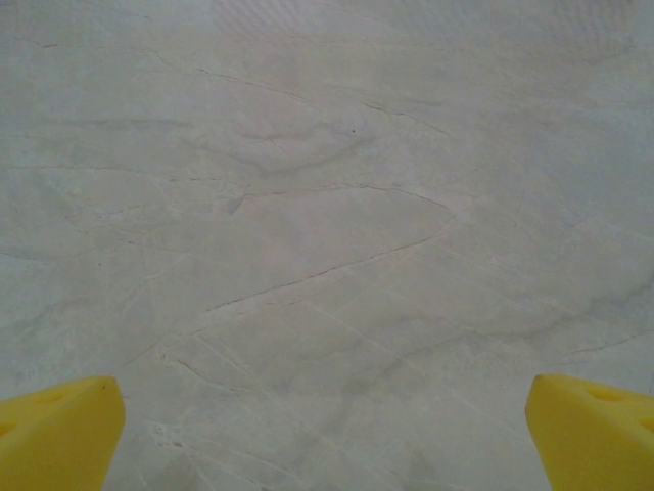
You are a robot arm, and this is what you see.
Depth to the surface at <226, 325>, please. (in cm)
15.0 centimeters.
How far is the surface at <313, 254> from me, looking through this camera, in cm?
17.1 centimeters.
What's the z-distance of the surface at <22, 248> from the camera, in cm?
16.4 centimeters.
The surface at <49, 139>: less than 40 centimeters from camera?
Yes.
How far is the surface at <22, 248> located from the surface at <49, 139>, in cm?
6.7 centimeters.
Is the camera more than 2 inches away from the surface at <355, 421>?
Yes.
